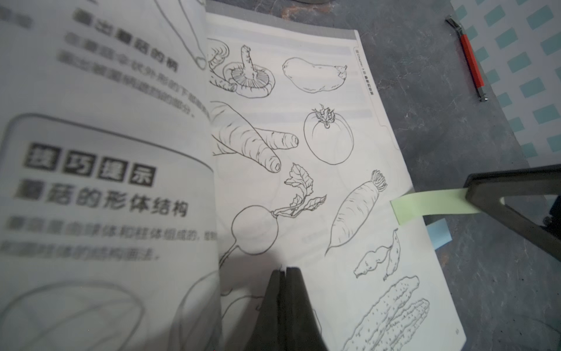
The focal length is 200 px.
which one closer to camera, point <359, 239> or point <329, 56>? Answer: point <359, 239>
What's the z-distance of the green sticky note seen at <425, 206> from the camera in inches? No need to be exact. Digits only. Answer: 6
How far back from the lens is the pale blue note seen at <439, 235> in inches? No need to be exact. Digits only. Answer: 7
